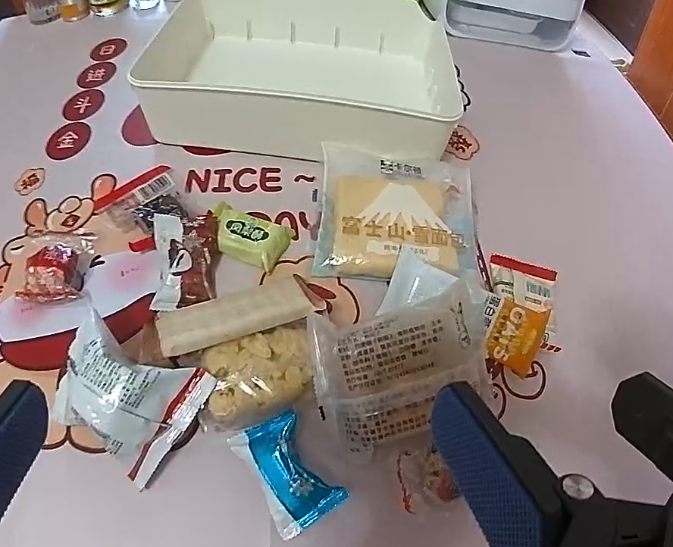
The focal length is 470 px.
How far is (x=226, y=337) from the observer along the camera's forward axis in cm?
30.9

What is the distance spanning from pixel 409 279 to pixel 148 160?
28.9 cm

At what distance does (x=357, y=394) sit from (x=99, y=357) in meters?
0.165

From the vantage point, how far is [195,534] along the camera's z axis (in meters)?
0.265

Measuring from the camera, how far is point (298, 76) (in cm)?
53.1

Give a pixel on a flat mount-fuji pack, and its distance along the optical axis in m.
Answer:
[391, 223], 0.385 m

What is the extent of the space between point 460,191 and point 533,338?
166 mm

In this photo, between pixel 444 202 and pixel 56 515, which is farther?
pixel 444 202

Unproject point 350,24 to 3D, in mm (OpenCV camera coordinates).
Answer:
(31, -318, 544)

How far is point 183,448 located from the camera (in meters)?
0.295

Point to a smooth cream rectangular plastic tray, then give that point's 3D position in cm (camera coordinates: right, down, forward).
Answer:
(290, 104), at (-3.6, -14.6, 38.6)

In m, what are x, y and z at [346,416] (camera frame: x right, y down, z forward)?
(0.009, 0.091, 0.290)

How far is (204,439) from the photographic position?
0.989ft

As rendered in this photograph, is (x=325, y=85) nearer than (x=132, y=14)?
Yes

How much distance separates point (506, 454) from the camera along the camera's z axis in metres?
0.086

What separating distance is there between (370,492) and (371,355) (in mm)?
100

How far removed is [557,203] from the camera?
18.28 inches

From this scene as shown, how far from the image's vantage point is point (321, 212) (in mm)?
403

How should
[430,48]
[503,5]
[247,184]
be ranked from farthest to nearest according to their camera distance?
1. [503,5]
2. [430,48]
3. [247,184]

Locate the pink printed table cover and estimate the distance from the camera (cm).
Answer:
[577,211], 46.1 cm

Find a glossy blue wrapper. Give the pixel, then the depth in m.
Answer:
(288,472), 0.276 m
